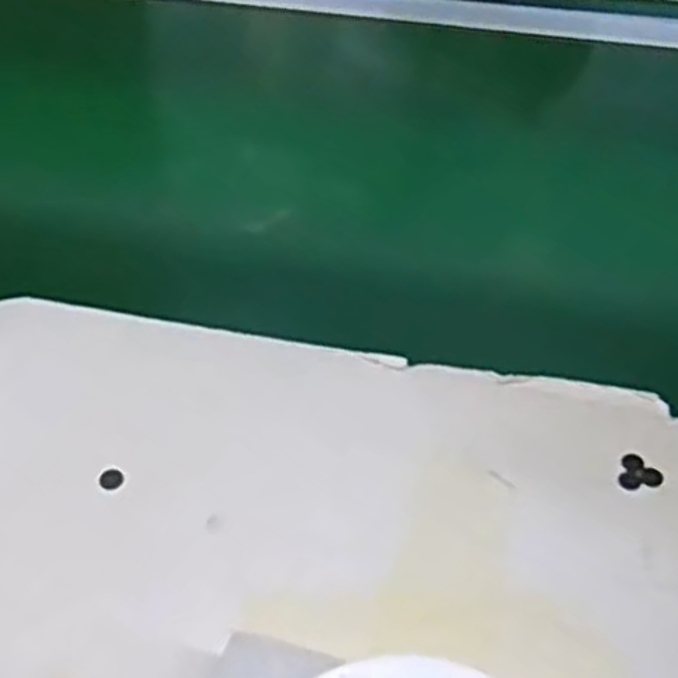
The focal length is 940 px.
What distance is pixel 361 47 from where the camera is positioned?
1.26 m

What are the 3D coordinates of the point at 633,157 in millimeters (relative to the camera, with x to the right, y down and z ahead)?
(393, -243, 1255)

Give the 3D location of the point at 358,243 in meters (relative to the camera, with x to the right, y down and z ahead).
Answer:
(0.029, -0.143, 1.392)

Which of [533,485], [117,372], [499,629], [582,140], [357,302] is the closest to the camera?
[499,629]

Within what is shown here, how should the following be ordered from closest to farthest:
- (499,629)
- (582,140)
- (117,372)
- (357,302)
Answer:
(499,629)
(117,372)
(582,140)
(357,302)

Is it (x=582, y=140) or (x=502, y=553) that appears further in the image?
(x=582, y=140)

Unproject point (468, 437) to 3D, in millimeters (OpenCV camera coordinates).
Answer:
(59, 45, 436)

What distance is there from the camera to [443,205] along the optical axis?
134.6 cm

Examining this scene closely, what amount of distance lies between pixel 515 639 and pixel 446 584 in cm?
3.4

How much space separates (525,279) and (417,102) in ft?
0.96

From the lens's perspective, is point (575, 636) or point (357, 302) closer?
point (575, 636)

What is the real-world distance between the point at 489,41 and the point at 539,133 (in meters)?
0.14

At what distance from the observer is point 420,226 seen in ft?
4.47

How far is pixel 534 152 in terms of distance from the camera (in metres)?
1.28

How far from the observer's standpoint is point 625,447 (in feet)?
1.42

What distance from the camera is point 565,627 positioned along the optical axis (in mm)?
369

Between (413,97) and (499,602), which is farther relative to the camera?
(413,97)

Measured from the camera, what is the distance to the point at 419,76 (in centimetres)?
127.8

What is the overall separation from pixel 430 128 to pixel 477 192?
111 mm

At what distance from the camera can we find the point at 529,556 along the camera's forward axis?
39.3cm

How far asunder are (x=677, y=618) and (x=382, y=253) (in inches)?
40.85

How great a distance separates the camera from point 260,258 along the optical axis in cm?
142.7

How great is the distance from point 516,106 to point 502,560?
98.3 centimetres
